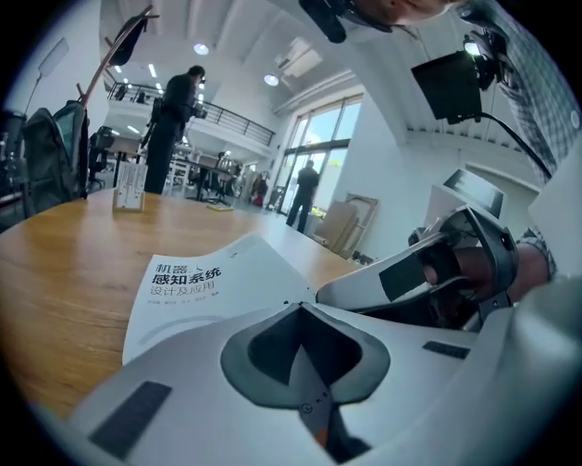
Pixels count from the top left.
**Looking at this photo, what's the depth of the point at 306,176? (in m)**
2.53m

**Looking at this photo, what's the depth of the point at 284,126? (in m)**
4.79m

**Looking at this photo, what's the depth of the point at 230,214? (in m)**
0.66m

